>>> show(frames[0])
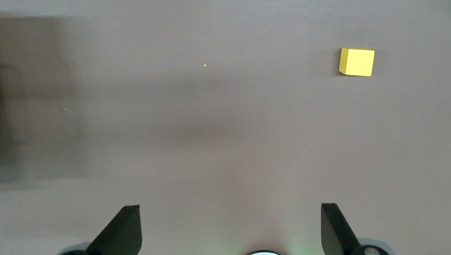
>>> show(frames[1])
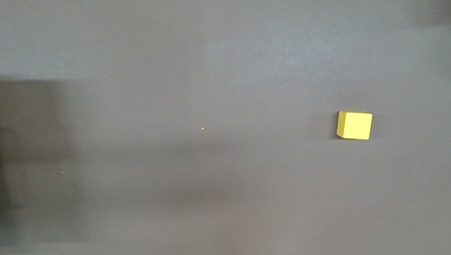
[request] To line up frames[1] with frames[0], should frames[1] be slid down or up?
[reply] up
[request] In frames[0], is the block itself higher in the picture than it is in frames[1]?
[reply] yes
